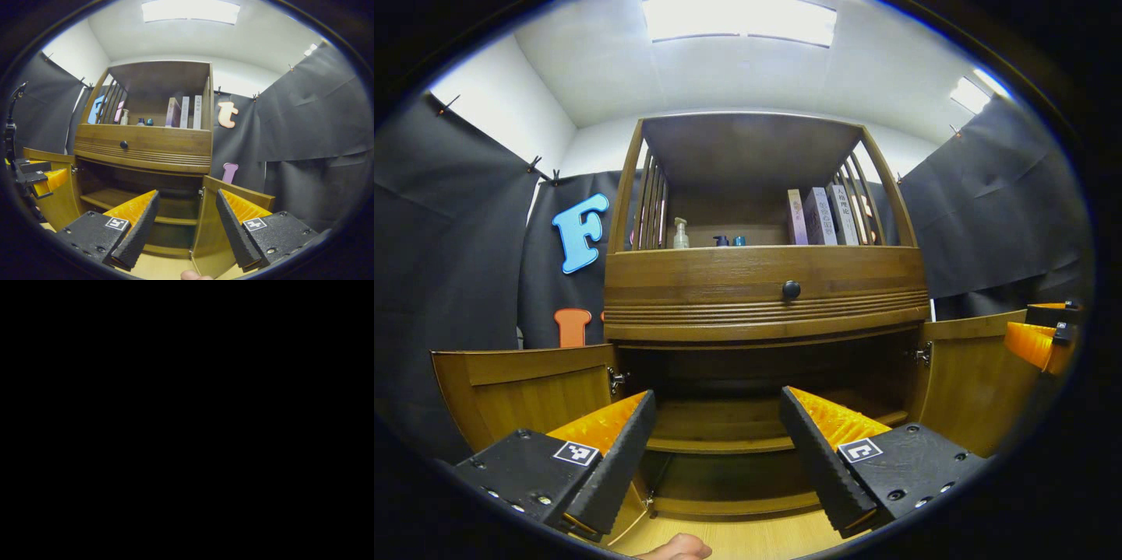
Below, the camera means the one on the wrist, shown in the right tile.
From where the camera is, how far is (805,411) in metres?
0.11

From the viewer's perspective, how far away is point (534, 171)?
2.034ft

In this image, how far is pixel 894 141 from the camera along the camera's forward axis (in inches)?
63.57

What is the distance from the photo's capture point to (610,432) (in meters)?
0.08

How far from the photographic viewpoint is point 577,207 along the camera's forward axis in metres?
0.73

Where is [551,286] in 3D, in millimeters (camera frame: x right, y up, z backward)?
(-672, -23, -662)

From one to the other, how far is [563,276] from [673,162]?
56.5cm

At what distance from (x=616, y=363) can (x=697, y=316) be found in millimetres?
140

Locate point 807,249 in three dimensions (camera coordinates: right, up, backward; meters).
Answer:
(0.082, 0.046, -0.331)

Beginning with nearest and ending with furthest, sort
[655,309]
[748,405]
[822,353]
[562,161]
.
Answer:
[655,309]
[748,405]
[822,353]
[562,161]

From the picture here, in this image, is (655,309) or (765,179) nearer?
(655,309)

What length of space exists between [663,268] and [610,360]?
15.7 centimetres

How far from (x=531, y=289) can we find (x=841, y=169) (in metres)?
1.10

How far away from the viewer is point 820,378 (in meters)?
0.64

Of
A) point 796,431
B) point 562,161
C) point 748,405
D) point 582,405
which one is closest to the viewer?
point 796,431

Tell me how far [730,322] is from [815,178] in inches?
23.59

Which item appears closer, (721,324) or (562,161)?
(721,324)

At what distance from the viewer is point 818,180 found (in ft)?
2.25

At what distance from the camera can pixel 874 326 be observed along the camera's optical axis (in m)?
0.31

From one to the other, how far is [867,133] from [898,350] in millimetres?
549

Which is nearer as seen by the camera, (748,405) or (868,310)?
(868,310)

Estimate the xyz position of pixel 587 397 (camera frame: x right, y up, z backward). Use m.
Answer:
(-0.180, -0.155, -0.211)

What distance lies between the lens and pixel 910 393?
0.34 meters
